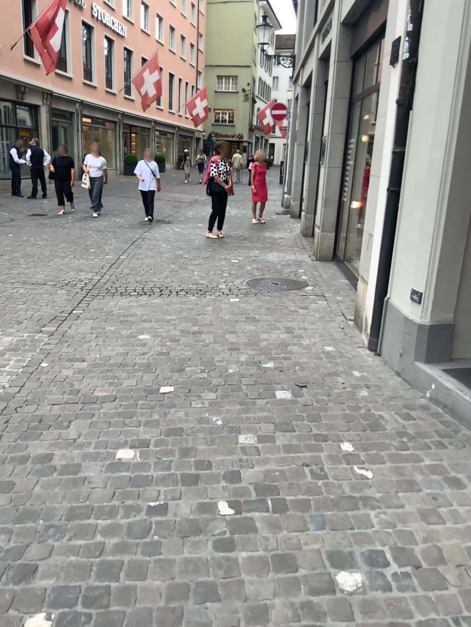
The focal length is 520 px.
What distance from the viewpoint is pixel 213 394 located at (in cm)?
318

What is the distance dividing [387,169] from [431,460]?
2.06 m

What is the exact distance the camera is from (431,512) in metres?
2.10

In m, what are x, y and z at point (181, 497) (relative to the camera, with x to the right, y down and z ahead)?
(-0.22, 0.80, 2.18)

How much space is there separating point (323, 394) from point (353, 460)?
0.75 m

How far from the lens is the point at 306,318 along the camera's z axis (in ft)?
15.4

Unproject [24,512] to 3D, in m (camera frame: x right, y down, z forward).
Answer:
(-0.84, 0.82, 2.08)

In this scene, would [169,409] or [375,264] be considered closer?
[169,409]

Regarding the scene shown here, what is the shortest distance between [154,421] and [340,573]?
134cm

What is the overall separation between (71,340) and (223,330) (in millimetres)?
1214

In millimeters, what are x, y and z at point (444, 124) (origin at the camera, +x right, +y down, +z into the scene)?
(1152, -1001, 2867)

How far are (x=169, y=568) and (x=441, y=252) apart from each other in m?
2.23

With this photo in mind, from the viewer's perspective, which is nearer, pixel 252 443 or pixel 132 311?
pixel 252 443

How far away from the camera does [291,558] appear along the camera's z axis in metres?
1.85

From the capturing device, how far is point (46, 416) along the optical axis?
285cm

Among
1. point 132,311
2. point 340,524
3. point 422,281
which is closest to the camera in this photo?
point 340,524

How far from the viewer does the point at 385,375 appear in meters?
3.47

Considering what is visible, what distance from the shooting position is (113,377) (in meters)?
3.38

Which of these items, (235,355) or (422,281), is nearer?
(422,281)

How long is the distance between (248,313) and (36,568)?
3231 mm

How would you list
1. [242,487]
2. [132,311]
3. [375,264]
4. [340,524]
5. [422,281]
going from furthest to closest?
[132,311] > [375,264] > [422,281] > [242,487] > [340,524]

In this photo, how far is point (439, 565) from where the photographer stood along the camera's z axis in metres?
1.82

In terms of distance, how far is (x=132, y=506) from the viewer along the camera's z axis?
6.93 feet
